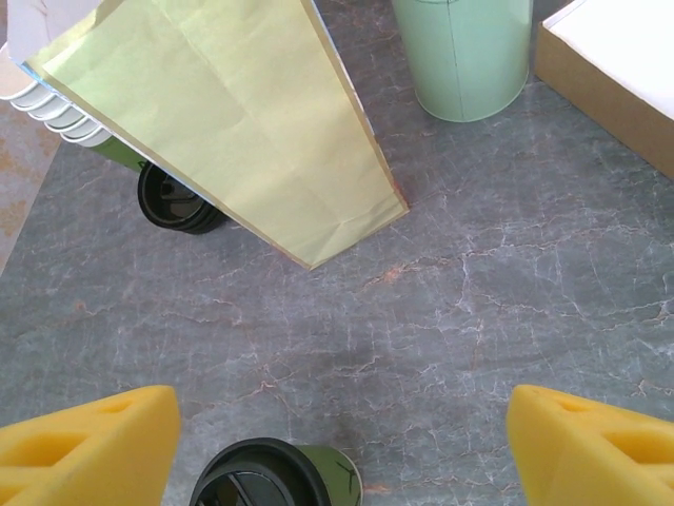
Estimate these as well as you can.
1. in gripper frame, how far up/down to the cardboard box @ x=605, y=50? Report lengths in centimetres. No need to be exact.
Up 7cm
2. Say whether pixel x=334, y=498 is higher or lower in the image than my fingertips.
Lower
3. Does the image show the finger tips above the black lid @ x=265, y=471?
Yes
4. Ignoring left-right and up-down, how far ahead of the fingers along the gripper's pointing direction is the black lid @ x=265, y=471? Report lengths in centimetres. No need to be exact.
8cm
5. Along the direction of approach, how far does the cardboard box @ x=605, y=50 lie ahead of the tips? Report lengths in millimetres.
271mm
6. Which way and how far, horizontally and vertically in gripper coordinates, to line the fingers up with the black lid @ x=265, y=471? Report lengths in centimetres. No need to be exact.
Left 4cm / down 13cm
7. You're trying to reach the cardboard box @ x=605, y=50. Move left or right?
Right
